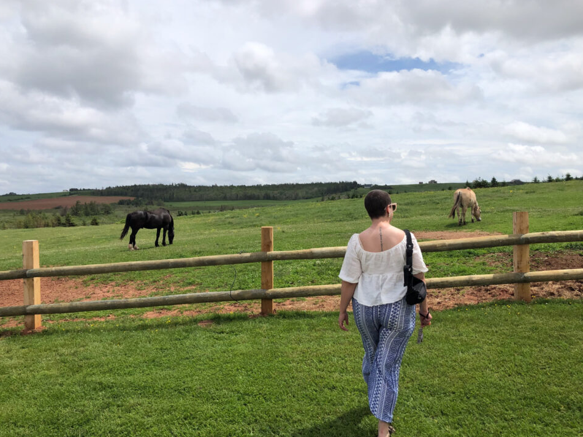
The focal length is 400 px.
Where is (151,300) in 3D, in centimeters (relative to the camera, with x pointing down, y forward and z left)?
(138, 670, 237)

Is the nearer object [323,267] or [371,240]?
[371,240]

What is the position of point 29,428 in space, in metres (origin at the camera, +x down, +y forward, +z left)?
(2.10, 3.96, 2.62)

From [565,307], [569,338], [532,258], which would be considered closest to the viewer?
[569,338]

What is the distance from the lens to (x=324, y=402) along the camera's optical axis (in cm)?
412

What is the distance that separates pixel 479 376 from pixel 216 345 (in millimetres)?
3454

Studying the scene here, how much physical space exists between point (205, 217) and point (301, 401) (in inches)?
1278

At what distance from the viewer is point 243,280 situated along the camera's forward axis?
10387mm

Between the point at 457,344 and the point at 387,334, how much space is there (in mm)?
2415

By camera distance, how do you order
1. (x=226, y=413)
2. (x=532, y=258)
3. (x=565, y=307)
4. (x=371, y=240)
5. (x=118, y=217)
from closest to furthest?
(x=371, y=240)
(x=226, y=413)
(x=565, y=307)
(x=532, y=258)
(x=118, y=217)

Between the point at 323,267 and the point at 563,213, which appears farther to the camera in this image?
the point at 563,213

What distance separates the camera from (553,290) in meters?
7.17

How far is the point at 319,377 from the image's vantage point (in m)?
4.64

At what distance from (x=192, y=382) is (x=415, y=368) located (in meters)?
2.64

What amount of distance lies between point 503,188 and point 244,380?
117 feet

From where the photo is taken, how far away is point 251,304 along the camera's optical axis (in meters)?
8.25

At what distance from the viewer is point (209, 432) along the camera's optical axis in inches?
147

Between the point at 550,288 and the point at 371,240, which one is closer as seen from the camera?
the point at 371,240

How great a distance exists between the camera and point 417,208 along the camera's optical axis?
2667 cm

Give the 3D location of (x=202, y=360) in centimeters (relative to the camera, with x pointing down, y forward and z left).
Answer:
(188, 524, 117)

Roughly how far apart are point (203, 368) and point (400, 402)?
7.90ft

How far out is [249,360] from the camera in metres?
5.16

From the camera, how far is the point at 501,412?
12.5 feet
